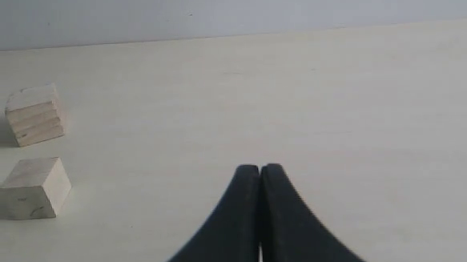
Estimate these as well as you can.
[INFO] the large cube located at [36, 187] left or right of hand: Left
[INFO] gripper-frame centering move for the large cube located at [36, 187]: Left: 190 millimetres; down: 133 millimetres
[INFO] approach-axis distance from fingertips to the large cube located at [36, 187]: 195 millimetres
